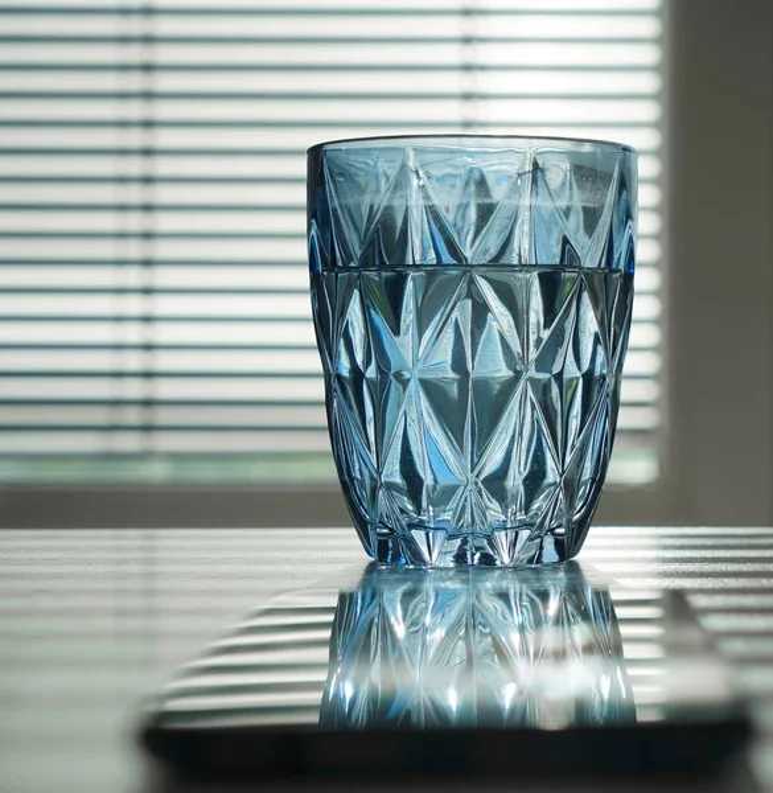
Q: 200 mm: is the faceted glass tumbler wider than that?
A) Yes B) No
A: B) No
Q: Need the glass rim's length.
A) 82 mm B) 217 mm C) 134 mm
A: A) 82 mm
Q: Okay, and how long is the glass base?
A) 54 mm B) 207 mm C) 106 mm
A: A) 54 mm
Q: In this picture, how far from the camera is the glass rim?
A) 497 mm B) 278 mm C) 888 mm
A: A) 497 mm
